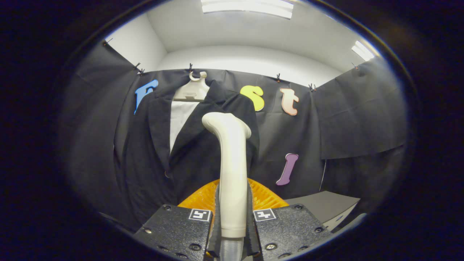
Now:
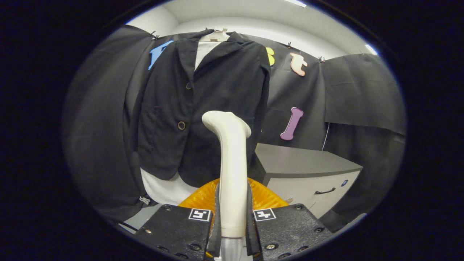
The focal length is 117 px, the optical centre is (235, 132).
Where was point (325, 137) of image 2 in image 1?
[322, 176]
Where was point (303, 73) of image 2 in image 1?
[296, 111]
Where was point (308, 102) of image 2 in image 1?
[303, 141]
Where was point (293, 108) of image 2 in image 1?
[287, 155]
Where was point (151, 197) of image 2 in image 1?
out of view
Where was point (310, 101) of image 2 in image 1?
[304, 140]
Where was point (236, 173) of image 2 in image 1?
moved
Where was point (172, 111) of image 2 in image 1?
[152, 195]
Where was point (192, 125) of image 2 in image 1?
hidden
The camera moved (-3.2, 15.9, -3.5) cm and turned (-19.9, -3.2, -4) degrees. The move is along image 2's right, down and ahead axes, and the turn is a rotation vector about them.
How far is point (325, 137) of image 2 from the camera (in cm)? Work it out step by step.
In image 1: (322, 176)
Lens distortion: too large to triangulate
Depth ≈ 83.4 cm
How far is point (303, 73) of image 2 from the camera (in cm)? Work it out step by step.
In image 1: (296, 111)
Lens distortion: too large to triangulate
Depth ≈ 77.5 cm
